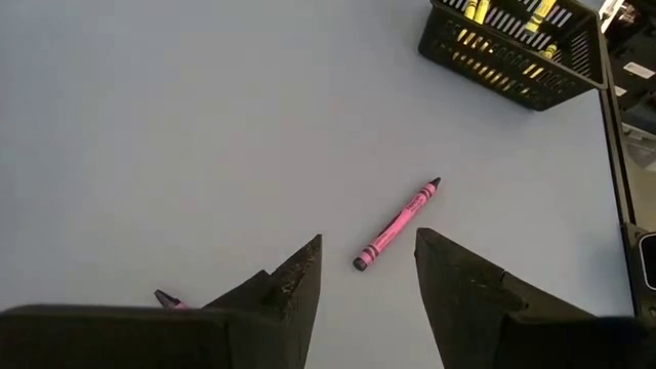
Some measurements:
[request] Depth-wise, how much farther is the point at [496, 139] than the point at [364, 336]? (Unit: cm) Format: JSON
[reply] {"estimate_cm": 9.3}
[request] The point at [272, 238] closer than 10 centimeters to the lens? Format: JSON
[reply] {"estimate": false}
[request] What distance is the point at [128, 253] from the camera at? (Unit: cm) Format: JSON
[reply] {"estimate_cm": 17.4}
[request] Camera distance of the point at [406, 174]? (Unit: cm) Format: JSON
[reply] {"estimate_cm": 23.9}
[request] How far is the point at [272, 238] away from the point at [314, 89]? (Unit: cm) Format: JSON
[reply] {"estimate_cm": 12.0}
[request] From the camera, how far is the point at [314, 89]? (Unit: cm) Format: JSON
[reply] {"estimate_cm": 25.2}
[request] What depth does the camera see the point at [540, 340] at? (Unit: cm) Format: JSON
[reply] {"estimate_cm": 4.9}
